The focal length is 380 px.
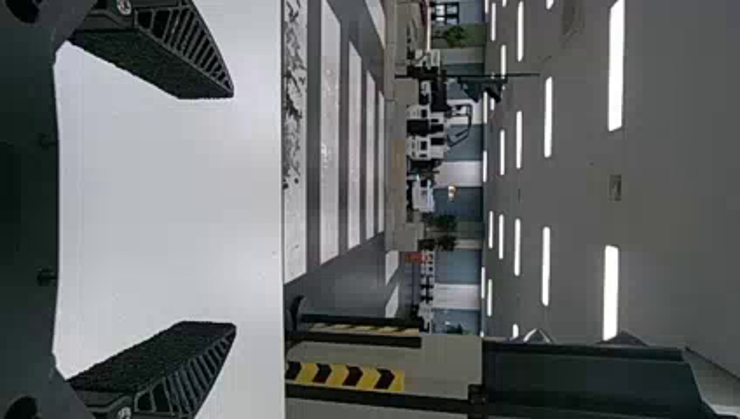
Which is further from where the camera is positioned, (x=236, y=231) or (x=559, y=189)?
(x=559, y=189)

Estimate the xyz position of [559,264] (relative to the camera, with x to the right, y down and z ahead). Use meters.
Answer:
(2.659, 0.822, 5.474)

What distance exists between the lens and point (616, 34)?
3.696m

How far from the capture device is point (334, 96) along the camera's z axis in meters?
3.526

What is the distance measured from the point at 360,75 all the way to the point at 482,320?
1052.9 centimetres

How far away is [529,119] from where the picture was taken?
24.314ft

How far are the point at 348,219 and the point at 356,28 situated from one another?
219.7 cm

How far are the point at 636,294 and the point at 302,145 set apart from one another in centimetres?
309.7

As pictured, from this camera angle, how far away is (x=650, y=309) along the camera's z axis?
305.1 centimetres

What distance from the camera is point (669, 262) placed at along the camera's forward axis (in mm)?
2819

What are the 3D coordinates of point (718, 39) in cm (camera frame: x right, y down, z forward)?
(215.9, -106.5, 238.0)

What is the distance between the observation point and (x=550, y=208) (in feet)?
19.444

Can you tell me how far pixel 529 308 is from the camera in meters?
7.114

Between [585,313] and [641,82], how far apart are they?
260.6cm

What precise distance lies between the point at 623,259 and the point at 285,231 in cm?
310.6

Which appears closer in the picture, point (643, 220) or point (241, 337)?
point (241, 337)

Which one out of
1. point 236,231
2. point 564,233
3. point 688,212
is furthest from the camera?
point 564,233

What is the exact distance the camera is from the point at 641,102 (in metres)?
3.263

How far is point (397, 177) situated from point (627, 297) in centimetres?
441.5

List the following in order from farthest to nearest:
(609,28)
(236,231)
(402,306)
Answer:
1. (402,306)
2. (609,28)
3. (236,231)

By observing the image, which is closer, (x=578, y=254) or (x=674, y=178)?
(x=674, y=178)

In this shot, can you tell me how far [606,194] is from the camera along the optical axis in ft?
12.843

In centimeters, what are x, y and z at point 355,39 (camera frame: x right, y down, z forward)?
(-23.5, -190.9, 427.7)
